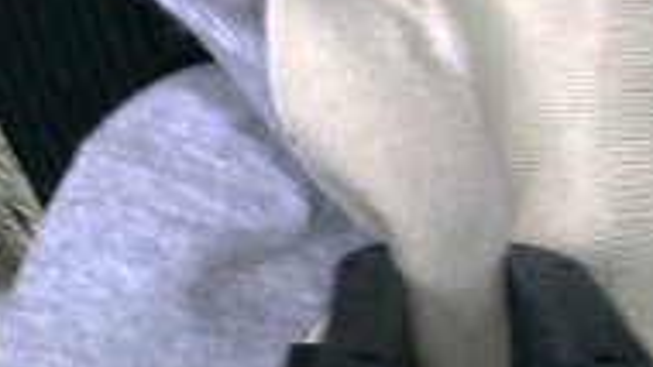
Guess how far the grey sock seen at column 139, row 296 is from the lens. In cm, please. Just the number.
11.2
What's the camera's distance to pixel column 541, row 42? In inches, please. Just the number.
3.7
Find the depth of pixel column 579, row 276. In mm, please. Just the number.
88
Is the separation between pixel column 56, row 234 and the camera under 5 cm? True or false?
false
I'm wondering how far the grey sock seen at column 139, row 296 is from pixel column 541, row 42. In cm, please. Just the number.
6.7
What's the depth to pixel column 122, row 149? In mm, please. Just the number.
119
